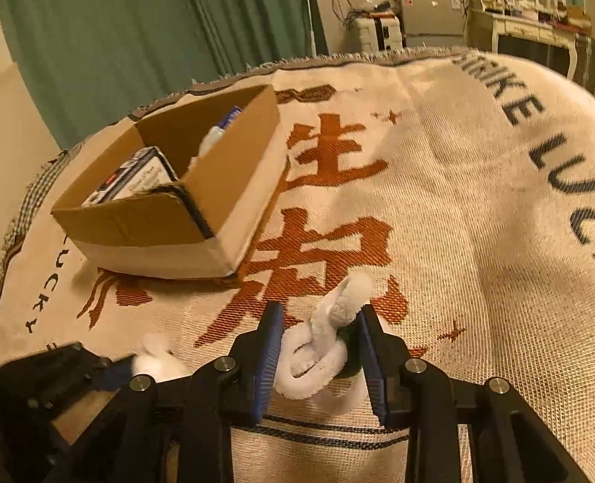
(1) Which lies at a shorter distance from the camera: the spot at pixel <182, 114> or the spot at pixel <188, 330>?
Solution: The spot at pixel <188, 330>.
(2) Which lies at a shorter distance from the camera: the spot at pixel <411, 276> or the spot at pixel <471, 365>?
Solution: The spot at pixel <471, 365>.
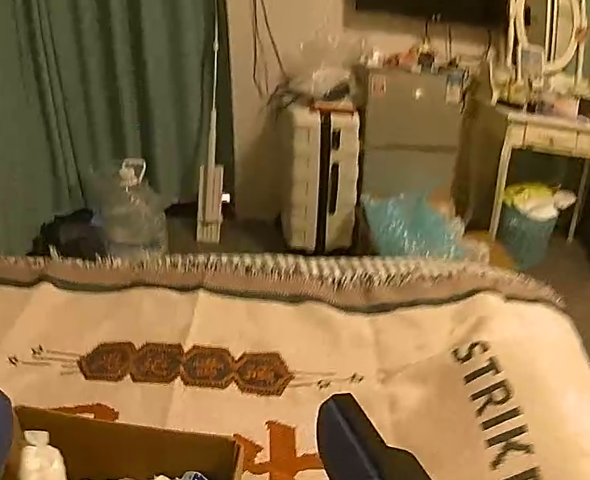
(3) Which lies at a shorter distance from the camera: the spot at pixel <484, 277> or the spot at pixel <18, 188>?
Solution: The spot at pixel <484, 277>.
